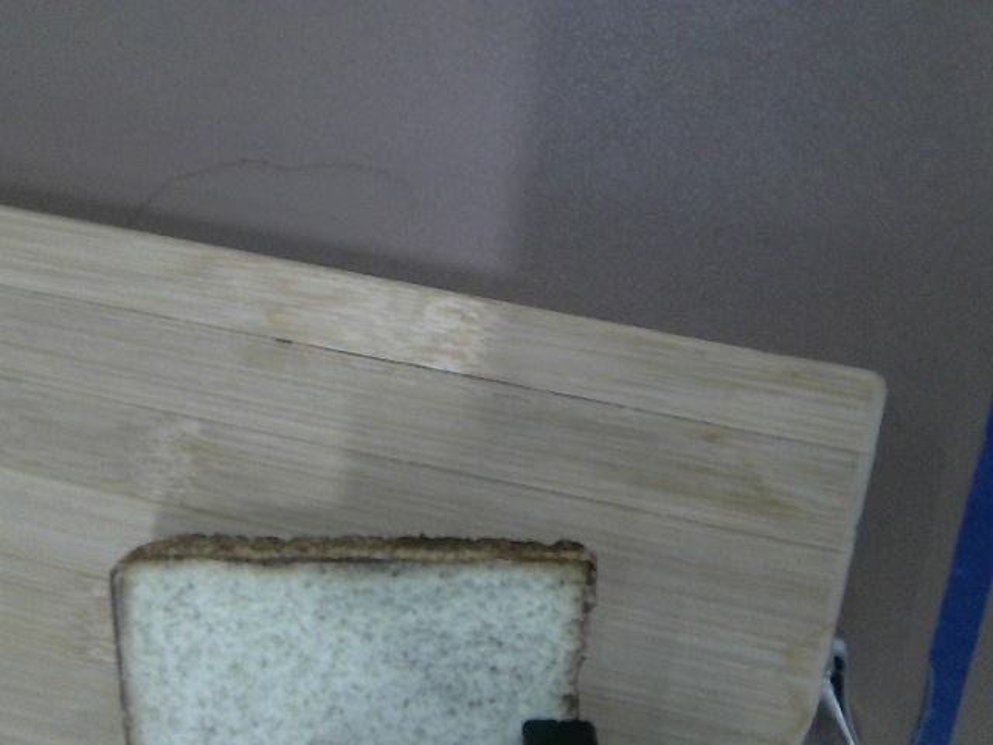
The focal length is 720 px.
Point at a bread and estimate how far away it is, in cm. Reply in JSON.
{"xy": [256, 640], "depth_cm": 15.0}
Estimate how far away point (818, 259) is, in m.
0.174
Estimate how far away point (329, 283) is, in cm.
17.0
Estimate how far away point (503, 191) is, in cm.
18.2
